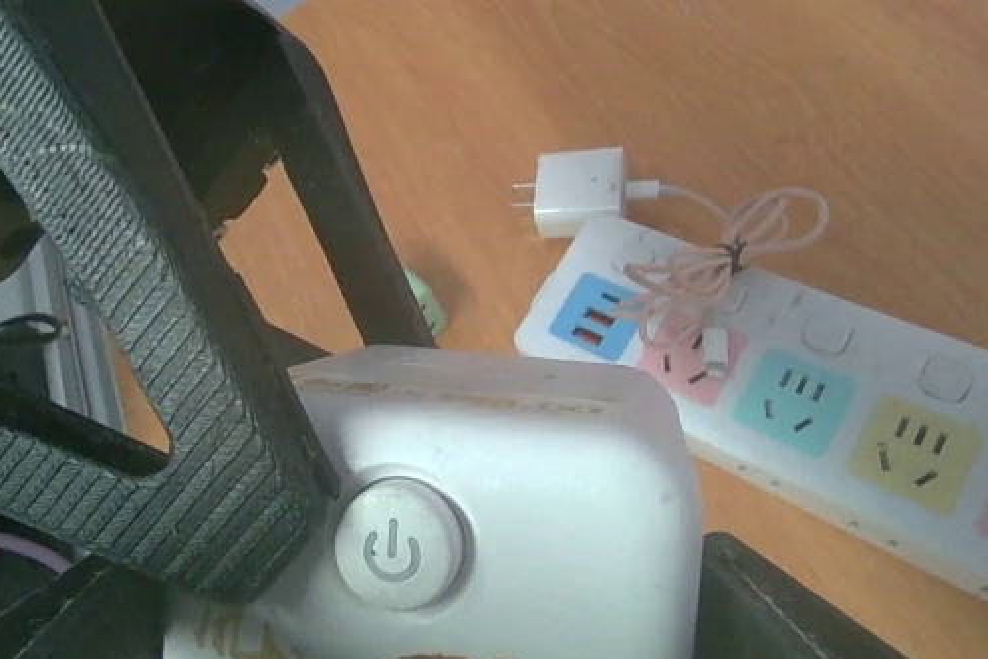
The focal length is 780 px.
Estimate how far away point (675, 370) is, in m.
0.313
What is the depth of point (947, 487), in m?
0.264
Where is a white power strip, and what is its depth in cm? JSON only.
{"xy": [901, 431], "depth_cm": 27.7}
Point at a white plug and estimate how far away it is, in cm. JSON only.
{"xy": [580, 183], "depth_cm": 37.8}
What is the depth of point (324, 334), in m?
0.415
